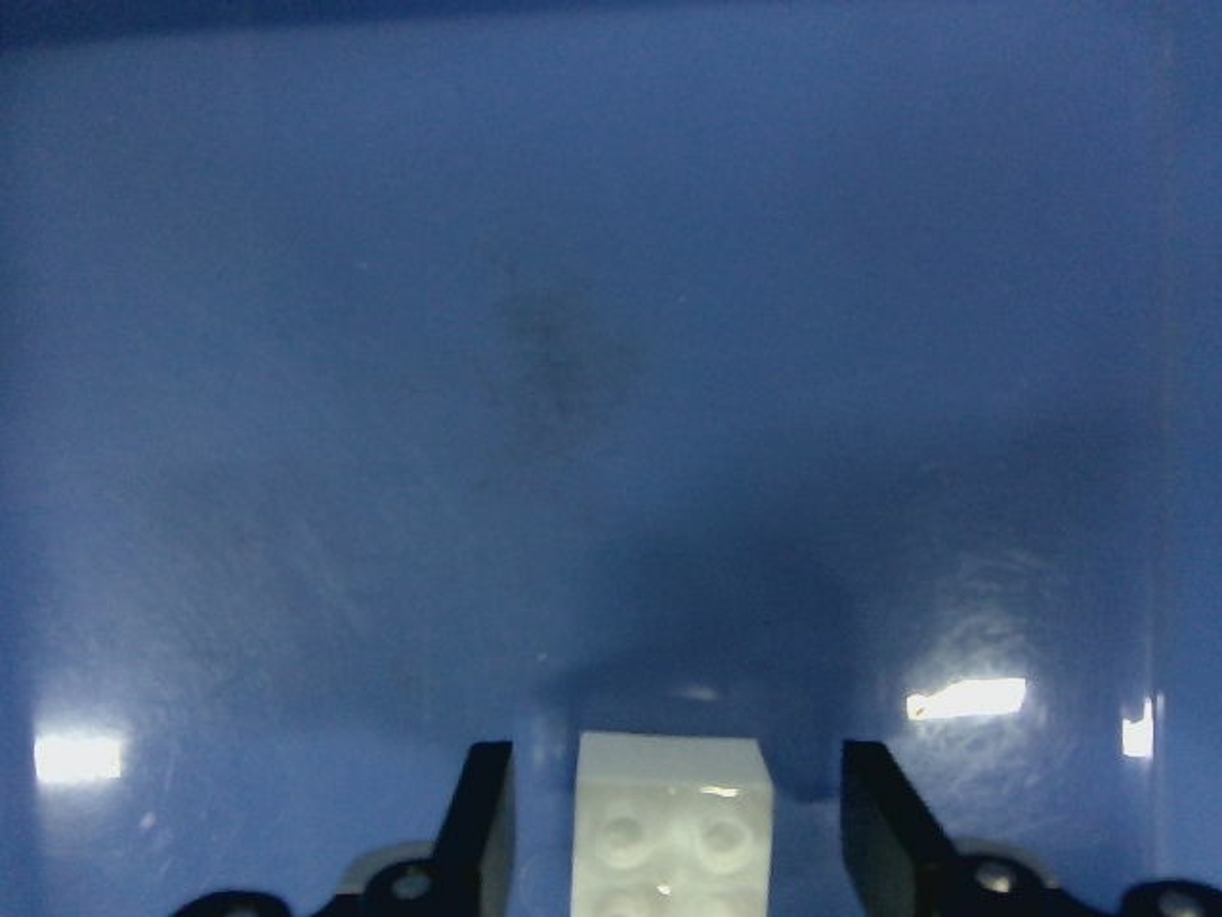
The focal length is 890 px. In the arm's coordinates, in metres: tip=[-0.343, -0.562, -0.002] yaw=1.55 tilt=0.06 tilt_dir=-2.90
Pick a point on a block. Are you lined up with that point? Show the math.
Block: at (673, 826)
Spot straight below the gripper: (684, 779)
Offset right in the image: about -0.002 m
Offset up in the image: about -0.001 m
Image right, in the arm's axes = (cos(yaw), sin(yaw)) = (cos(1.55), sin(1.55)) = (0.021, 1.000)
Image up, in the arm's axes = (-sin(yaw), cos(yaw)) = (-1.000, 0.021)
Move = offset right * image right + offset up * image up = -0.002 * (0.021, 1.000) + (-0.001) * (-1.000, 0.021) = (0.001, -0.002) m
New position = tip + move = (-0.343, -0.562) + (0.001, -0.002) = (-0.342, -0.564) m
Length of the move = sqrt(0.001^2 + (-0.002)^2) = 0.002 m
Lined up (within 0.02 m)? 0.002 < 0.02, so yes
